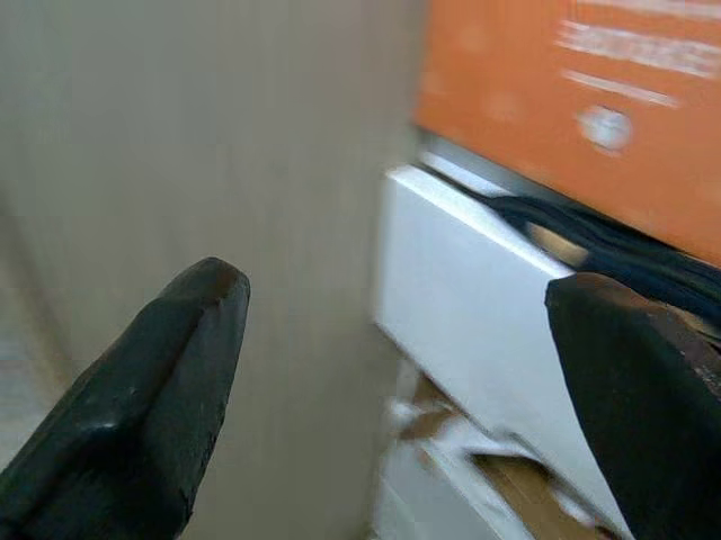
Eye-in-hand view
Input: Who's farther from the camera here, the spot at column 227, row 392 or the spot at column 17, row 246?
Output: the spot at column 17, row 246
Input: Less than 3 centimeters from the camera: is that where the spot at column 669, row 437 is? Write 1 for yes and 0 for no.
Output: 0
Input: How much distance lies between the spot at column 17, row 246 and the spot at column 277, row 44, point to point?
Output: 17.7 centimeters
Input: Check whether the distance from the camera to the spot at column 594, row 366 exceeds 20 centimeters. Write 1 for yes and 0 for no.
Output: 0
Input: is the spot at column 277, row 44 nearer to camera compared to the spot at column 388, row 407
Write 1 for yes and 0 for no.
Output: 1
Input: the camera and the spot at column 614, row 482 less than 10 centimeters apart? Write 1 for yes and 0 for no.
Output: 1
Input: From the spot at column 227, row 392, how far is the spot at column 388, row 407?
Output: 46.5 centimeters
